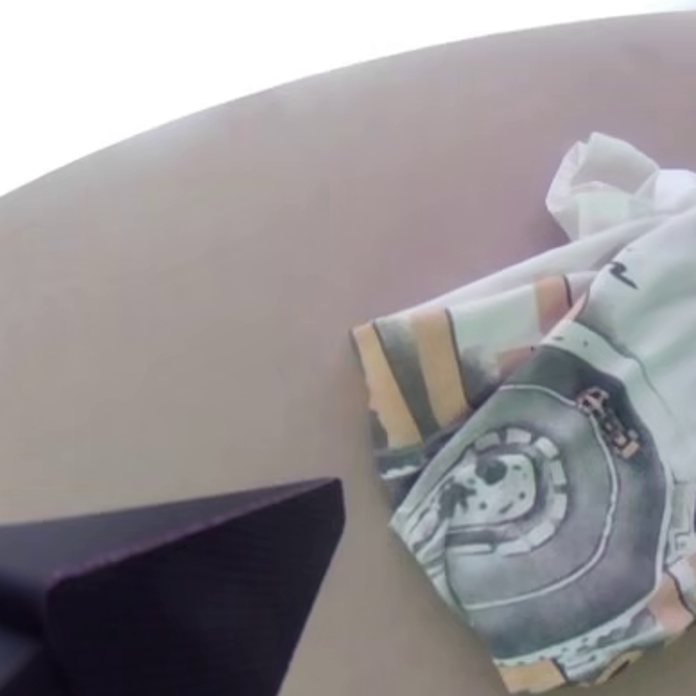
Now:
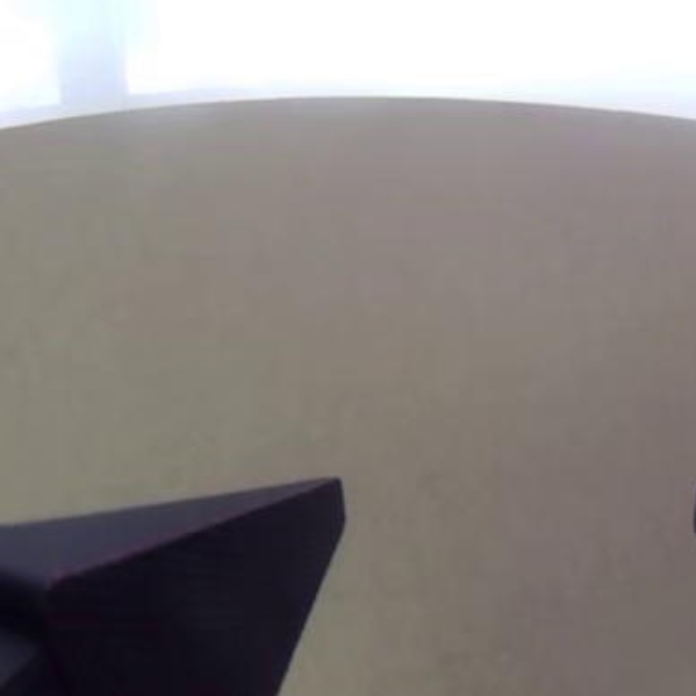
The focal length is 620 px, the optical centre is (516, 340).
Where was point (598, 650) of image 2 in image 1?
out of view
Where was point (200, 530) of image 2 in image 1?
on the gripper
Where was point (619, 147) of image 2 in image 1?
[424, 110]
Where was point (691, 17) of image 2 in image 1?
out of view
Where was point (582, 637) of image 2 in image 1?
out of view
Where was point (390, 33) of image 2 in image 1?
[118, 24]
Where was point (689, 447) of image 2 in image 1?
hidden
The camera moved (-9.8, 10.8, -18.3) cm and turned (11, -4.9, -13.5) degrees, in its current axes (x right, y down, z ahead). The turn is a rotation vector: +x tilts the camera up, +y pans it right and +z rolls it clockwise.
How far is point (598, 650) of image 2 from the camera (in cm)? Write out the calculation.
Same point in image 1: out of view, so can't triangulate
Depth by eye ~ 34.6 cm
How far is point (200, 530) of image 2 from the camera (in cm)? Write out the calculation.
Same point in image 1: it moves with the camera, so can't triangulate
Depth by eye ~ 6.4 cm
